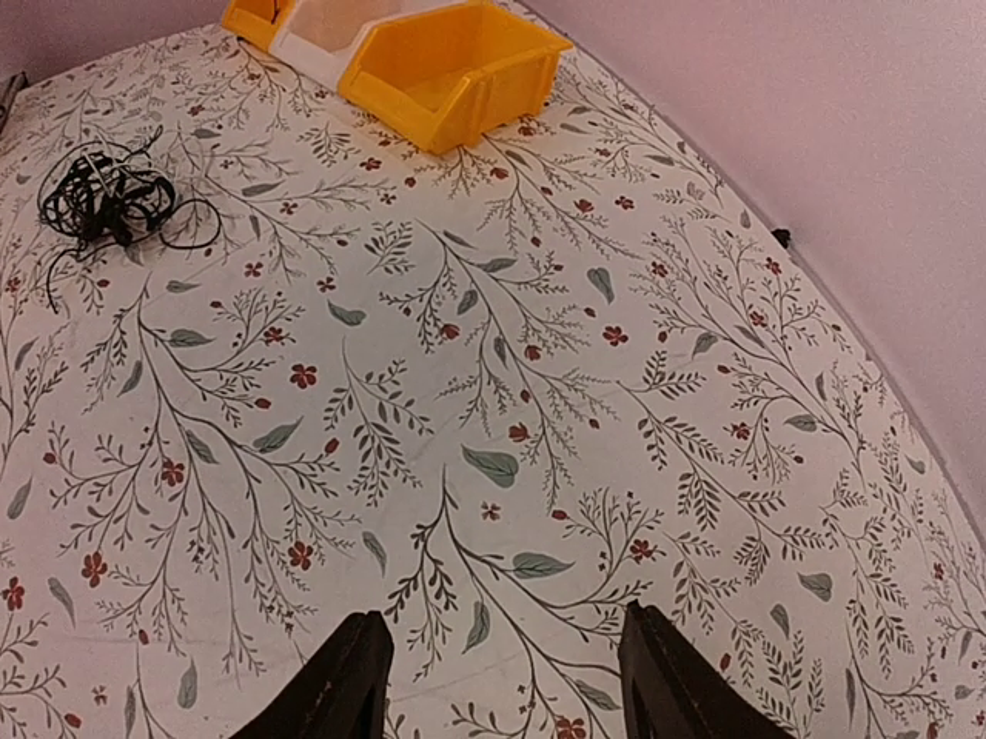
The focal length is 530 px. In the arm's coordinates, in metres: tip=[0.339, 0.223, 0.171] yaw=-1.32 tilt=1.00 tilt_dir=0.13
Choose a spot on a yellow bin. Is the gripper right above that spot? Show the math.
Yellow bin: at (481, 73)
Where the gripper would land: (444, 645)
Offset right in the picture ≈ 0.009 m
Offset up in the picture ≈ 0.371 m
Picture right, in the arm's axes = (cos(yaw), sin(yaw)) = (cos(-1.32), sin(-1.32)) = (0.248, -0.969)
Picture up, in the arm's axes = (-sin(yaw), cos(yaw)) = (0.969, 0.248)
Move = offset right × picture right + offset up × picture up = 0.009 × (0.248, -0.969) + 0.371 × (0.969, 0.248) = (0.362, 0.083) m
New position = tip + move = (0.339, 0.223) + (0.362, 0.083) = (0.701, 0.306) m
Distance to move = √(0.362² + 0.083²) = 0.371 m
Lined up (within 0.02 m)? 0.371 ≥ 0.02, so no
